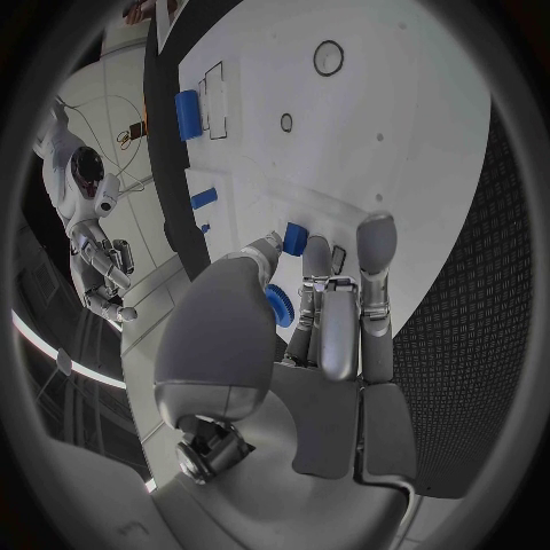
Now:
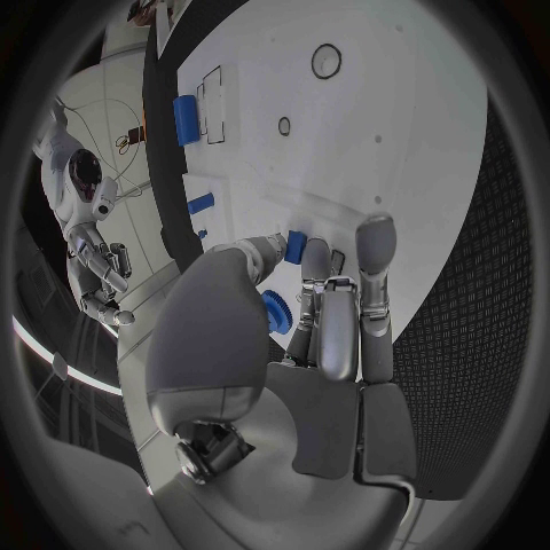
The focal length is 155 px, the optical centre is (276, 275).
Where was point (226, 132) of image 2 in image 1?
[228, 127]
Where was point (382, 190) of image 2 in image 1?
[383, 189]
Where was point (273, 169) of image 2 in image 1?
[275, 165]
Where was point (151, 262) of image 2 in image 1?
[154, 257]
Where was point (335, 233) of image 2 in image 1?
[336, 229]
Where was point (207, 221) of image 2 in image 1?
[210, 216]
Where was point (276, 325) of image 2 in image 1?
[278, 319]
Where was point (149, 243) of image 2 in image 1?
[152, 237]
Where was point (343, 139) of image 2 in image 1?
[344, 136]
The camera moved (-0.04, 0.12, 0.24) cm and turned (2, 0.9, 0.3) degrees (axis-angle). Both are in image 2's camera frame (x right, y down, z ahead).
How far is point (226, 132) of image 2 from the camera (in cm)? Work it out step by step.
Match in image 1: (228, 127)
Lens distortion: too large to triangulate
Depth ≈ 12.2 cm
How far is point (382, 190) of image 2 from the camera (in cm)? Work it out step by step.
Match in image 1: (383, 189)
Lens distortion: too large to triangulate
Depth ≈ 7.6 cm
